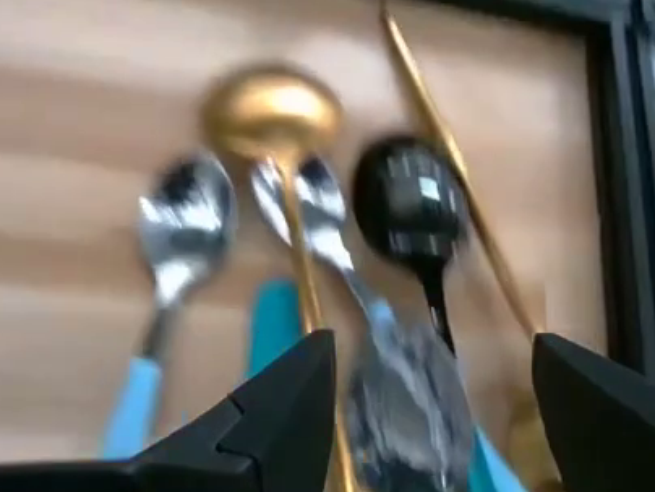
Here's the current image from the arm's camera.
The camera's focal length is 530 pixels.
**Question:** From where this photo was taken, how far away is point (462,215)? Tell me briefly.
**Answer:** The z-distance from the camera to point (462,215) is 19.0 centimetres.

**Question:** How far does the camera sit from point (401,340)? Tell me briefly.
**Answer:** Point (401,340) appears at a camera distance of 18.1 centimetres.

**Question:** Checking: how far is point (158,452) from point (608,218)? Tell me briefly.
**Answer:** Measured in 3D, the distance from point (158,452) to point (608,218) is 20.1 centimetres.

**Question:** Tell me how far into the scene point (441,176) sits, measured from the camera. Tell me briefly.
**Answer:** Point (441,176) sits 19.4 centimetres from the camera.

**Question:** Check if point (60,280) is closer to camera than point (158,452). (Y/N)
**Answer:** N

**Question:** I'd like the distance from the camera to point (446,466). Tell me briefly.
**Answer:** Looking through the camera, point (446,466) is about 16.7 centimetres away.

**Question:** If I'm looking through this camera, how far away is point (608,218)? Tell me briefly.
**Answer:** The estimated depth of point (608,218) from the camera is 20.5 centimetres.

